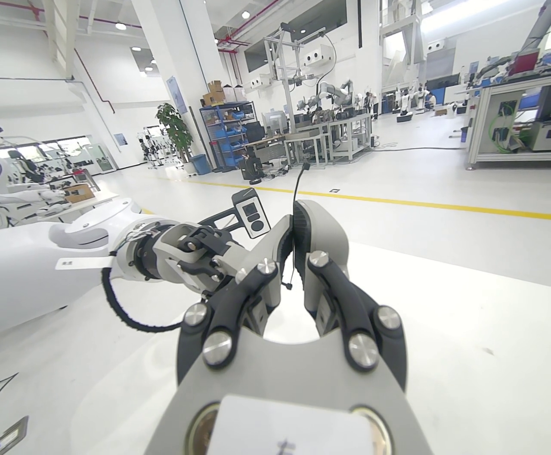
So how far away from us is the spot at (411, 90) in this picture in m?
5.7 m
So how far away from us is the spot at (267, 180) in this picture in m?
3.8 m
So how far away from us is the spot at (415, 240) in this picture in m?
1.6 m
